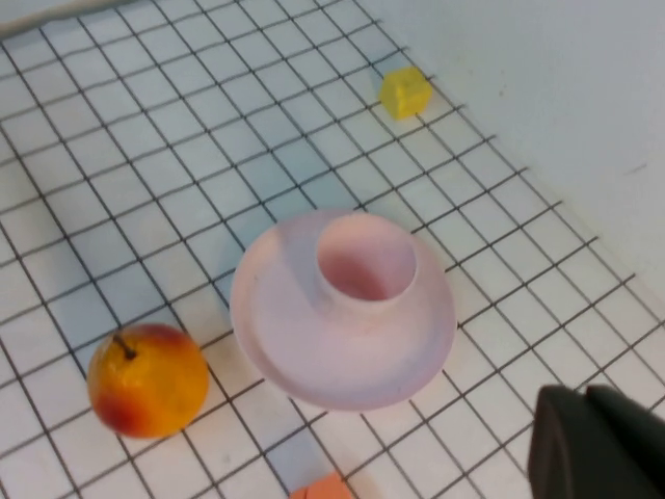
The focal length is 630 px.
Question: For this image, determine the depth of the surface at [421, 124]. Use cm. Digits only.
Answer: 62.8

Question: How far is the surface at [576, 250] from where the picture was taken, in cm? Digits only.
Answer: 58.3

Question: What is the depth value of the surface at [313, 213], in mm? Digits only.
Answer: 553

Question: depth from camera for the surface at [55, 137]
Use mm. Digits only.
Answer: 562

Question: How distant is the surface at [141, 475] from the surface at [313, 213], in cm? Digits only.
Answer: 25.1

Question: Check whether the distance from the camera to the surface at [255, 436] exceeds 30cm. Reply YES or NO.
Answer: YES

